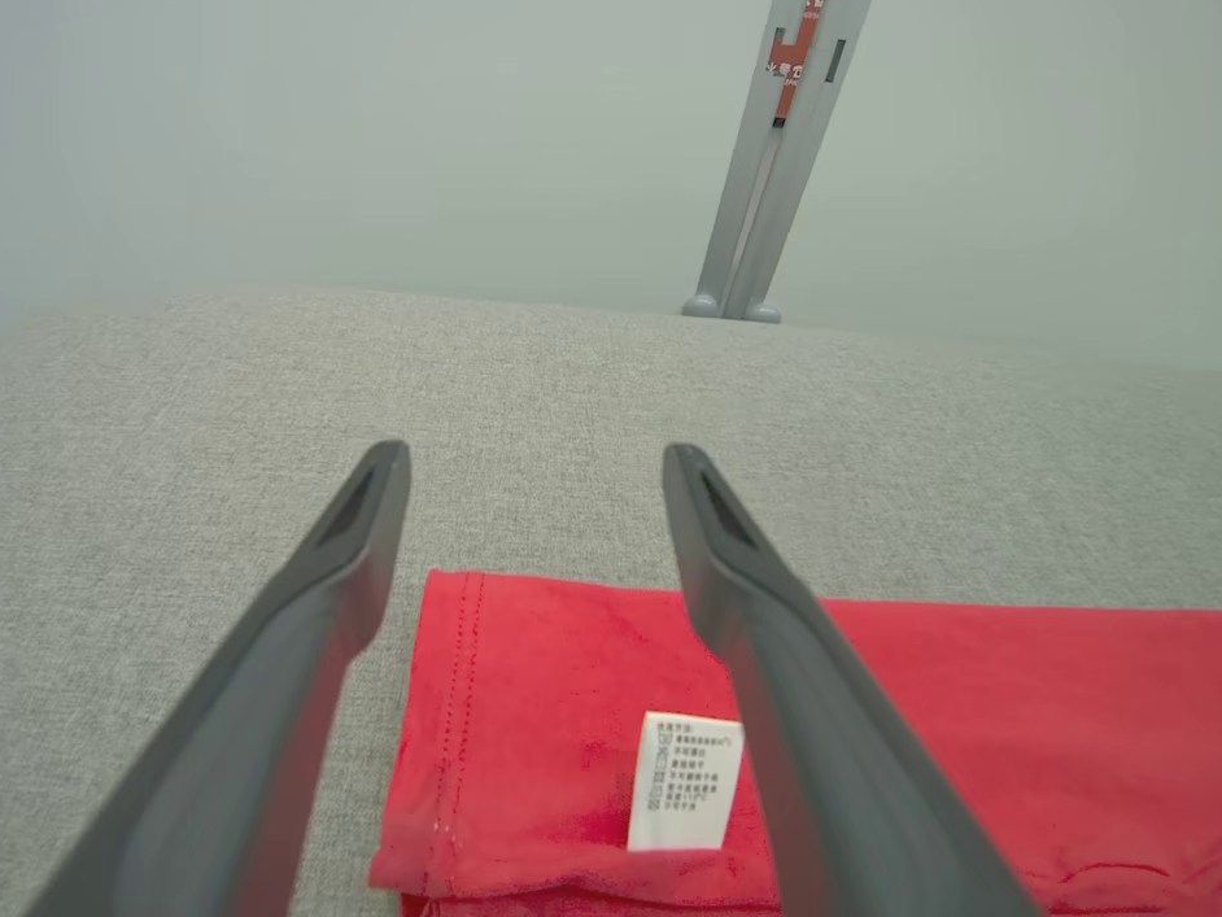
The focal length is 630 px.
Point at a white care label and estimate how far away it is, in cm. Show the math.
Location: (688, 743)
Opposite edges: (678, 848), (694, 717)
Size in the image = √((694 - 678)² + (848 - 717)²) = 132 px
Real size ≈ 3.3 cm
Distance from the camera = focal length · real size / size in the image = 630 · 3.3 / 132 = 15.8 cm
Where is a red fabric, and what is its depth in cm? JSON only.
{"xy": [1131, 733], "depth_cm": 18.8}
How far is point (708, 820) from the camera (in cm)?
15.1
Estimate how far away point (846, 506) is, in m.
0.26
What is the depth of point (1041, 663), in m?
0.20
